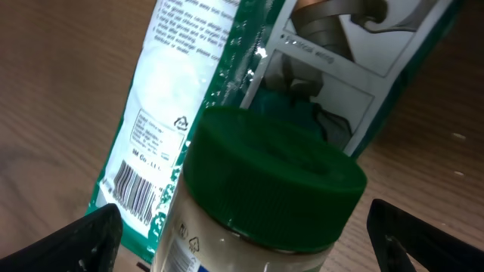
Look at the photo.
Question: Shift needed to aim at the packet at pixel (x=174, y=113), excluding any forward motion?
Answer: 4 centimeters left, then 2 centimeters up.

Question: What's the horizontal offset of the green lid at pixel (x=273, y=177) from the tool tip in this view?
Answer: 1 centimeter right.

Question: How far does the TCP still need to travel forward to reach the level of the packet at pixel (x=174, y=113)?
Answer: 6 centimeters.

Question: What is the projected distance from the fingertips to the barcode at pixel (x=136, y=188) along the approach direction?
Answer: 6 centimeters.

